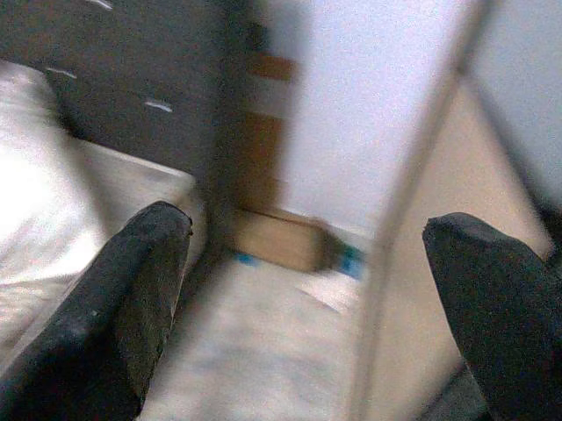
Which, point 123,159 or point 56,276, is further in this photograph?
point 123,159

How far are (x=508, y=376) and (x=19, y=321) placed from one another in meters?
0.627

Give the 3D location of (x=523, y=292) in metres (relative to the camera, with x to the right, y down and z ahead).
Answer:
(0.044, 0.015, 0.064)

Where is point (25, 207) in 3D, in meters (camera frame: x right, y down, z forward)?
(-0.375, -0.001, 0.532)

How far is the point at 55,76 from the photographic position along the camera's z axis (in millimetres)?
908

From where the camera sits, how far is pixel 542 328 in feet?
0.198

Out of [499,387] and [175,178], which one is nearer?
[499,387]

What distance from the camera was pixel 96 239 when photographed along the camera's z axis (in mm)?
576

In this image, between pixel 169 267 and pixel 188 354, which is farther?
pixel 188 354

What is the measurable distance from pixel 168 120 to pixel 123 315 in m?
0.867

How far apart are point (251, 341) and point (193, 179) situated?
1.601 feet

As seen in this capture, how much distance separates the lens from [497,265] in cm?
7.1

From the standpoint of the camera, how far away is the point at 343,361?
102.4 centimetres

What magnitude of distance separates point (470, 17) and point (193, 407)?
46.13 inches

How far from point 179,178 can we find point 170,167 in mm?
44

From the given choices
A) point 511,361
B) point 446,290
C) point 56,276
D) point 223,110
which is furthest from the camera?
point 223,110

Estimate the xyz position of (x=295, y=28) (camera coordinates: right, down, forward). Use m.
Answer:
(0.047, -0.519, 1.030)

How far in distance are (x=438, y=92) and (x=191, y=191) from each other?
724 mm

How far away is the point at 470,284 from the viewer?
0.080 meters

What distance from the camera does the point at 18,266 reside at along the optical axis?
1.766 ft

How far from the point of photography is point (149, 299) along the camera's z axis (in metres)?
0.072

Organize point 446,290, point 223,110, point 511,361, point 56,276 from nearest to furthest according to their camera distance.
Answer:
point 511,361, point 446,290, point 56,276, point 223,110

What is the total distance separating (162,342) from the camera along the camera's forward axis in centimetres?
8.4
